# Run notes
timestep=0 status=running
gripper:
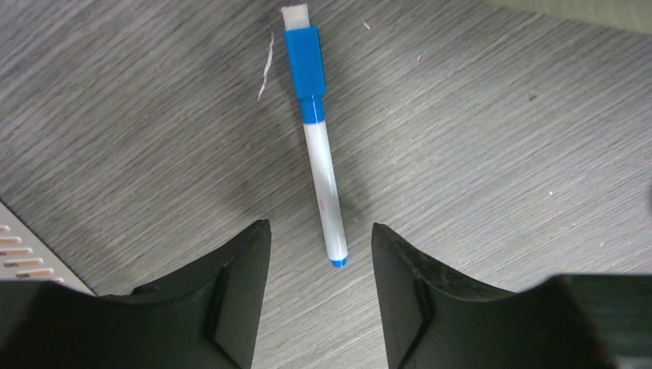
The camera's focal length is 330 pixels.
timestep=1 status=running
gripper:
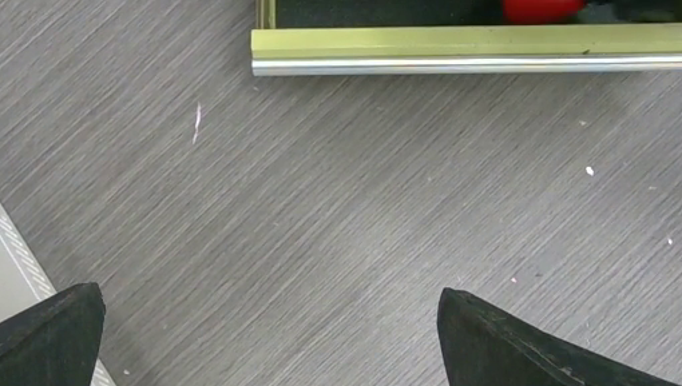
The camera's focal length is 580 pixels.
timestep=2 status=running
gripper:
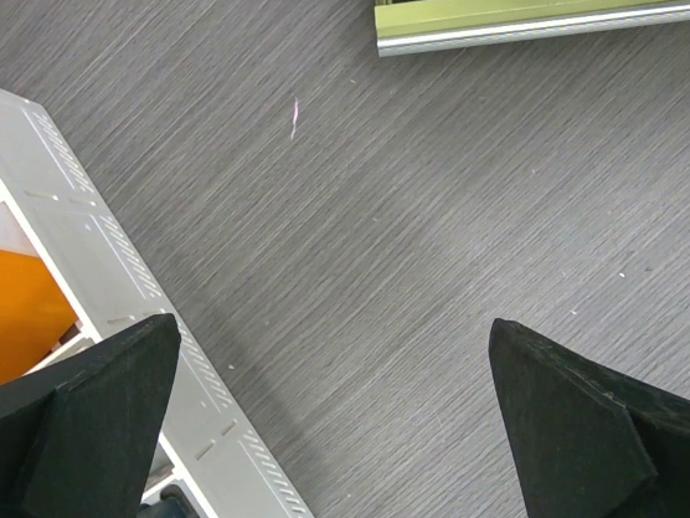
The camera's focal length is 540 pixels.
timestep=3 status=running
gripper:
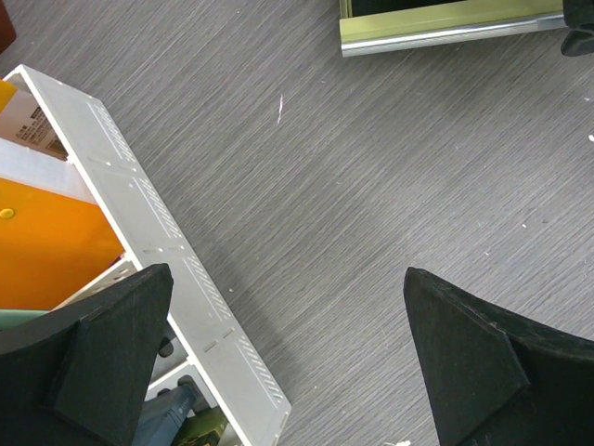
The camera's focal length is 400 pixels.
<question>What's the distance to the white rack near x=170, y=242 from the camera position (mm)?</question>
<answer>326 mm</answer>
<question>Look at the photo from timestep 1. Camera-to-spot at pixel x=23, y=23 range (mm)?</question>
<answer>360 mm</answer>
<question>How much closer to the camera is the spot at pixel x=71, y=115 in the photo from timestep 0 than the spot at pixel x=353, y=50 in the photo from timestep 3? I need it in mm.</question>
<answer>131 mm</answer>
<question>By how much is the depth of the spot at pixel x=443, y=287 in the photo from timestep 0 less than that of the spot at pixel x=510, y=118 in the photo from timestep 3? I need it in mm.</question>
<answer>236 mm</answer>
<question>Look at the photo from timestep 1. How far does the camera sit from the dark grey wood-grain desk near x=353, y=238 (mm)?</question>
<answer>354 mm</answer>
